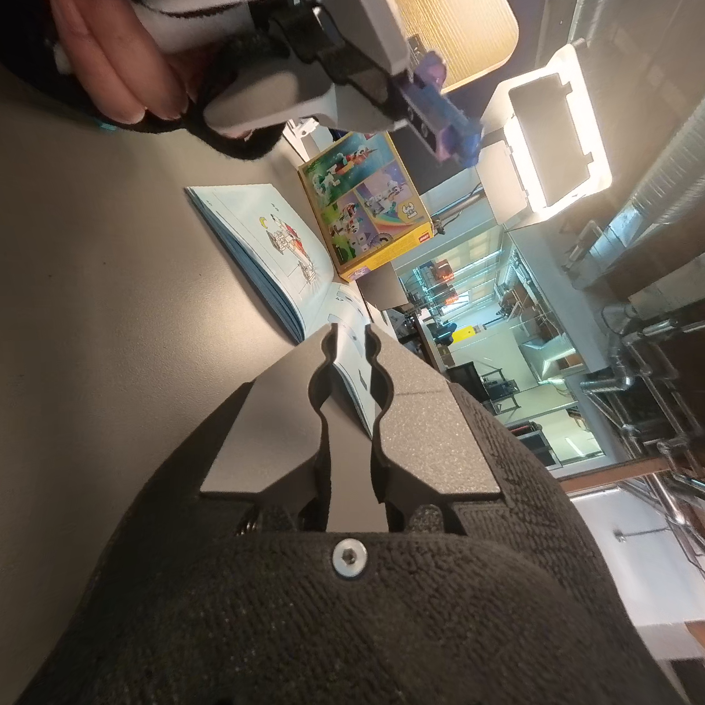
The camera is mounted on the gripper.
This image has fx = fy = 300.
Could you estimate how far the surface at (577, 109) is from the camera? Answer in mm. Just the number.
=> 434
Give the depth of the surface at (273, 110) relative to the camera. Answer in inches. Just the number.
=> 4.2
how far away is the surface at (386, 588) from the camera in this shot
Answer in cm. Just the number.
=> 4.7
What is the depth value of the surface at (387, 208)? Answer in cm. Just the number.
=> 40.4
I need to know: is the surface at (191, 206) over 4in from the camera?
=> Yes
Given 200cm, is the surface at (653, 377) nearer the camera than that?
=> No
